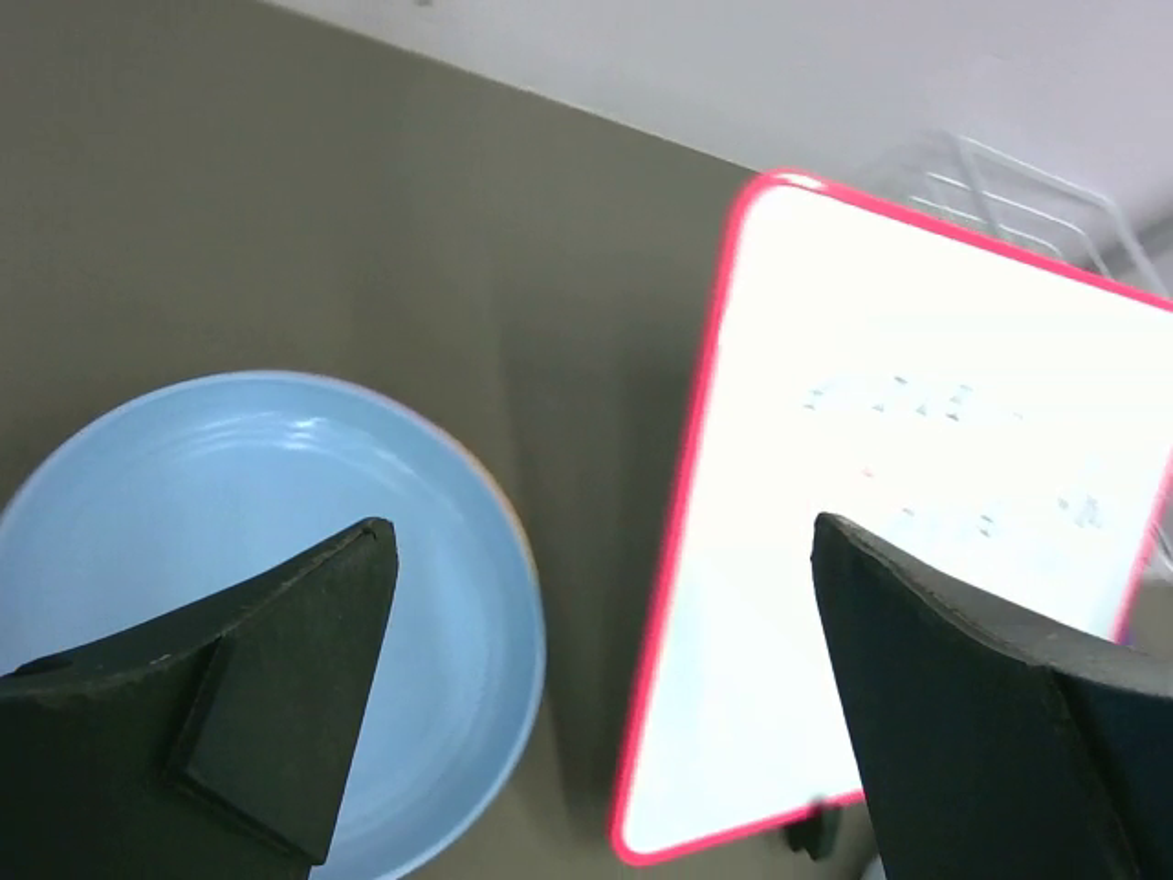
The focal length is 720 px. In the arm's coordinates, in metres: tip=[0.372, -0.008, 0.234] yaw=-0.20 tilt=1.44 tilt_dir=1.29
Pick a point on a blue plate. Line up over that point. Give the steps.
Blue plate: pixel (222, 571)
Where the gripper would land: (371, 707)
Gap right in the image ≈ -0.072 m
Gap up in the image ≈ 0.044 m
Image right, in the arm's axes = (cos(yaw), sin(yaw)) = (cos(-0.20), sin(-0.20)) = (0.980, -0.199)
Image up, in the arm's axes = (-sin(yaw), cos(yaw)) = (0.199, 0.980)
Move = gap right · image right + gap up · image up = -0.072 · (0.980, -0.199) + 0.044 · (0.199, 0.980) = (-0.062, 0.057) m
Goal = tip + move = (0.372, -0.008) + (-0.062, 0.057) = (0.310, 0.049) m
Length of the move = √((-0.062)² + 0.057²) = 0.084 m
Lined up to begin with (within 0.02 m)? 0.084 ≥ 0.02, so no
